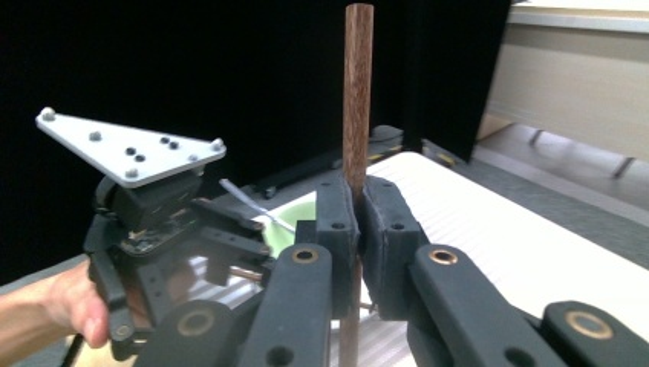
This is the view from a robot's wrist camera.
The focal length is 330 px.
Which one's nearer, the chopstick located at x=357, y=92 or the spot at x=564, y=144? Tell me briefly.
That's the chopstick located at x=357, y=92.
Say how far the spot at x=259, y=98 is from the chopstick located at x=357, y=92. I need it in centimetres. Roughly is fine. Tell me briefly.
I'd say 129 cm.
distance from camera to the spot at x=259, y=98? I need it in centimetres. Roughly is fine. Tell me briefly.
About 132 cm.
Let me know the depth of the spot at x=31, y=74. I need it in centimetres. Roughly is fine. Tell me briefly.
Maybe 89 cm.
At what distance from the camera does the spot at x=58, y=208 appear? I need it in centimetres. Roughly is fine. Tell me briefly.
108 cm.
